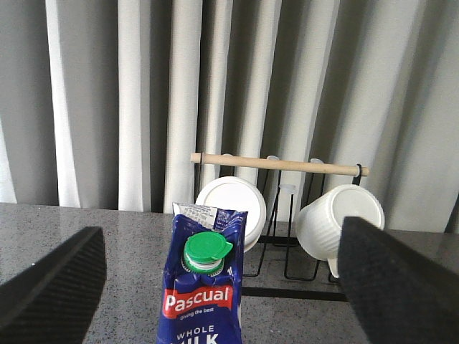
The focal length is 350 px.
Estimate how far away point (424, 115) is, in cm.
63.0
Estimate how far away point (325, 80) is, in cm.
58.3
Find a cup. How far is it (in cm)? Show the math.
Location: (319, 220)
Edge pixels: (309, 254), (367, 191)
Apparent size = sqrt((367 - 309)**2 + (254 - 191)**2) = 86 px
Real size ~ 11.6 cm
Distance = focal length * real size / apparent size = 350 * 11.6 / 86 = 47.2 cm
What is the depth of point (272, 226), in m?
0.635
